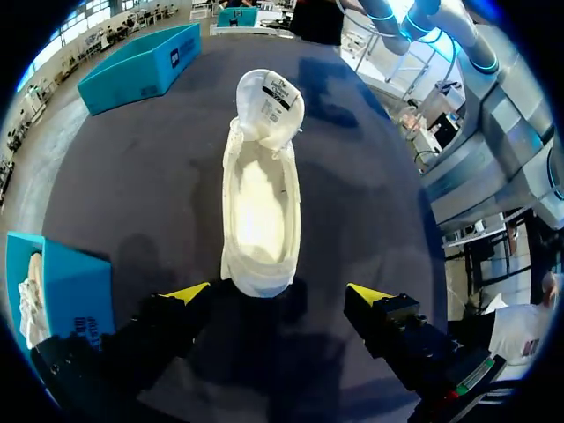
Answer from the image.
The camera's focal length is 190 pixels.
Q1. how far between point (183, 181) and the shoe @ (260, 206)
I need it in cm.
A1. The distance is about 13.0 centimeters.

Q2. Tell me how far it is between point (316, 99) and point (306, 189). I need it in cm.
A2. My estimate is 27.8 centimeters.

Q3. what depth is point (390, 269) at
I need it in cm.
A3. It's about 26.6 centimeters away.

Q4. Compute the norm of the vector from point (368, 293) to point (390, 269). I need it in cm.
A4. About 23.6 centimeters apart.

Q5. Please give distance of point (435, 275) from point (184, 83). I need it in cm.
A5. It's about 76.5 centimeters.

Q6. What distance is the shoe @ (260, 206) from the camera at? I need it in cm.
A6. Somewhere near 24.8 centimeters.

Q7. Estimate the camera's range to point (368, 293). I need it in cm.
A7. It's 8.3 centimeters away.

